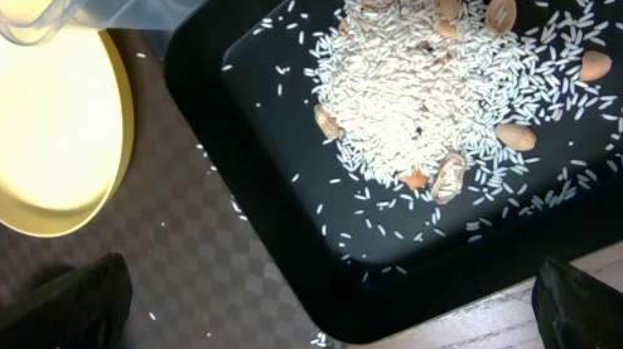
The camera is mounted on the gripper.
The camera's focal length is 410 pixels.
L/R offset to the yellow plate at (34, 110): Left by 22 centimeters
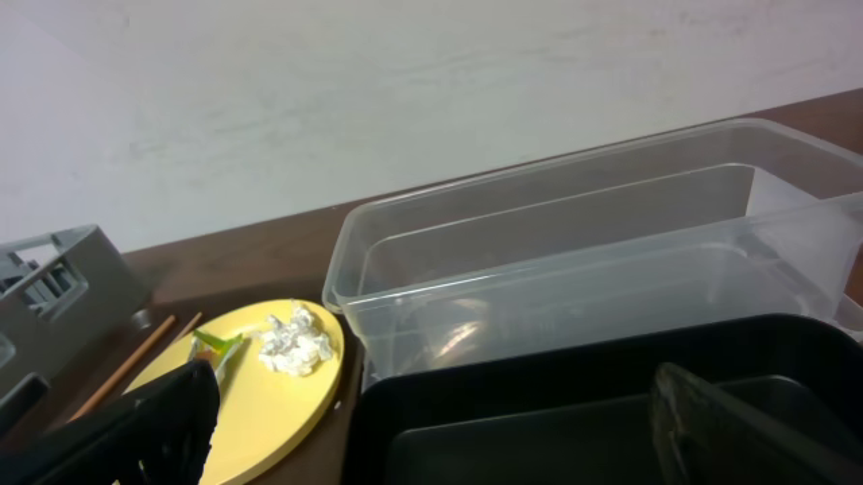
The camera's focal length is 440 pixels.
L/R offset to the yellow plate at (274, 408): Left by 12 centimeters
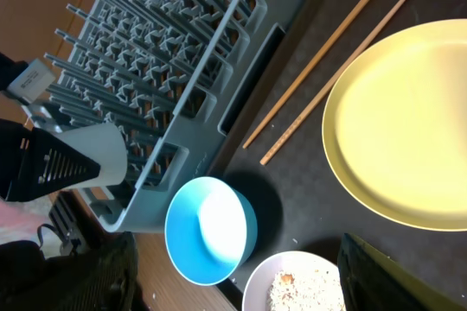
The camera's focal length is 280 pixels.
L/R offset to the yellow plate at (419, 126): Right by 17 centimeters
